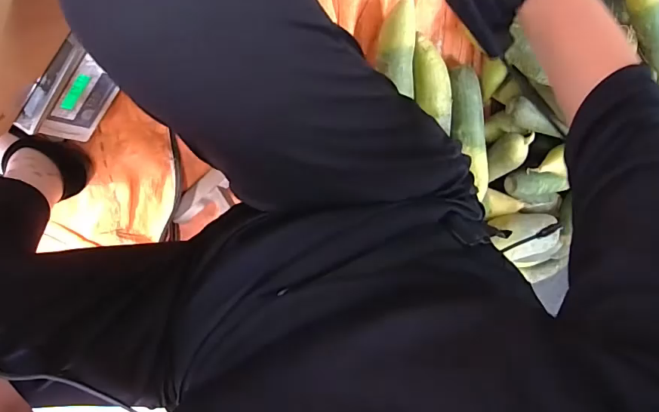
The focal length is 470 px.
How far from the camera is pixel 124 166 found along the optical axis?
64.2 cm

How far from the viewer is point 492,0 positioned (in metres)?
0.323

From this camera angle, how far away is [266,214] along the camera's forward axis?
0.359m

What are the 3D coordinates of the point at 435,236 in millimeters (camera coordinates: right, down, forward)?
(83, 25, 357)

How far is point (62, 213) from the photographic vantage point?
67.6 centimetres

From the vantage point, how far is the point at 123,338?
357mm

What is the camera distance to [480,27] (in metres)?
0.345

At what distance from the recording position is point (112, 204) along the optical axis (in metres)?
0.671

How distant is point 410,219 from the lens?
35.2 centimetres

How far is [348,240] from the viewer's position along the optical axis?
329 millimetres
